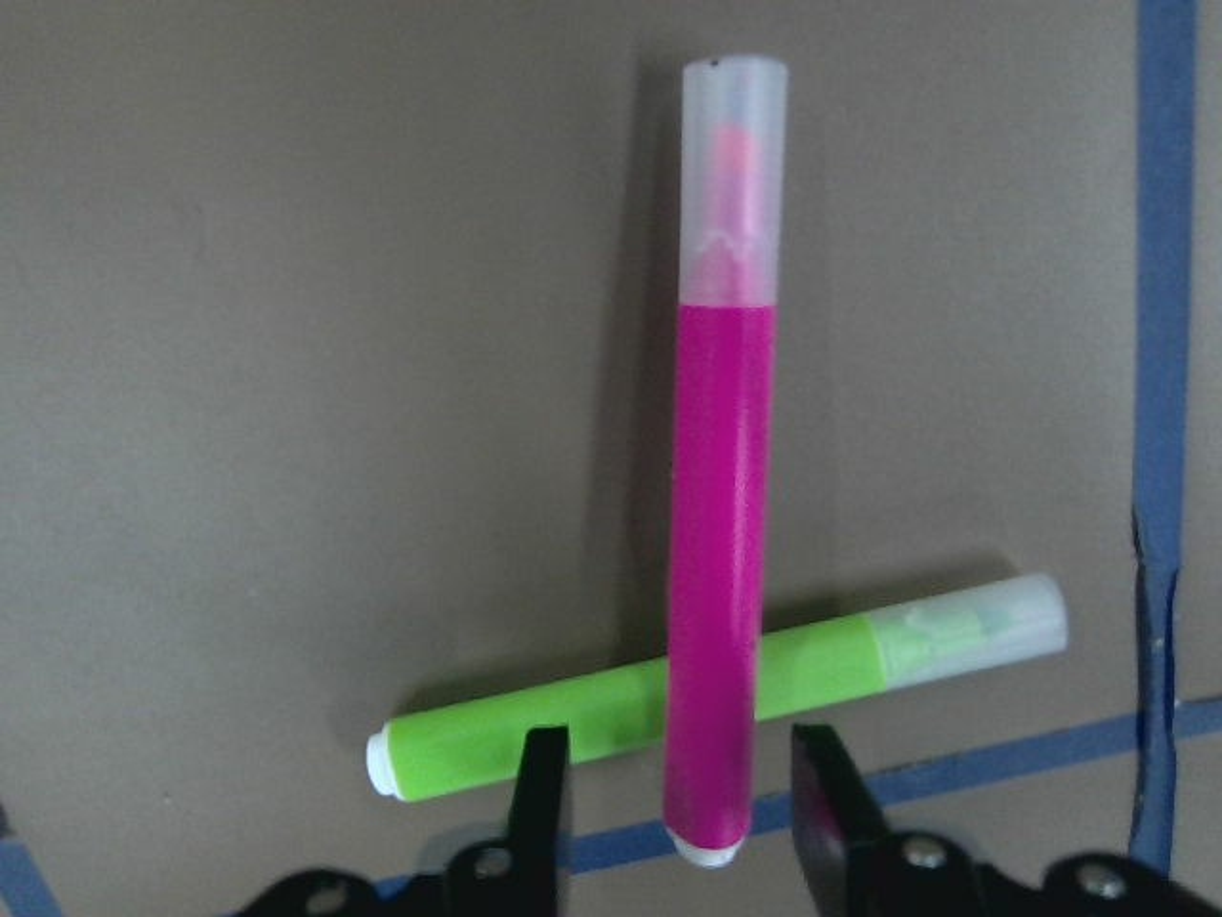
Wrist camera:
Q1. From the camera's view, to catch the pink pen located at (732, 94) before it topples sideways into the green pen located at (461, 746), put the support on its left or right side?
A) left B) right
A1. A) left

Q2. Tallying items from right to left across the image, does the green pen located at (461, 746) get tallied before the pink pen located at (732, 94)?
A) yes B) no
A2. B) no

